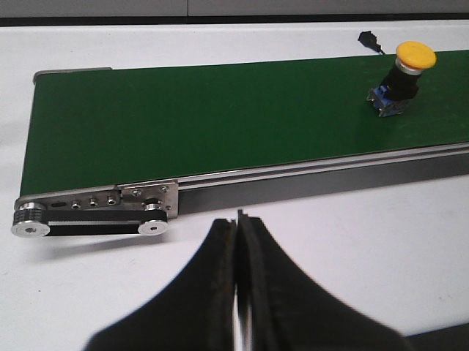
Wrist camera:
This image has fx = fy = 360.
Q1. Suppose the green conveyor belt located at column 119, row 126 is to be moved into the black plug located at column 367, row 38's column of the photo. Is the needed shift toward the right?
A1. yes

Q2. With x set to the yellow button located at column 415, row 55's center column, would img[:, :x] contain the green conveyor belt located at column 119, row 126's center?
A2. yes

Q3. If an editor dragged the two together until they overlapped, respecting occlusion by depth, which of the green conveyor belt located at column 119, row 126 or the black plug located at column 367, row 38 would get covered?
A3. the black plug

Q4. If you swept your gaze across the photo from one side edge to the other, which edge, right or left, should you start from to reach the yellow button located at column 415, row 55 as early as possible?
A4. right

Q5. If the gripper always grabs whichever remaining object is closest to the camera, would it grab the black plug located at column 367, row 38 later than the green conveyor belt located at column 119, row 126?
A5. yes

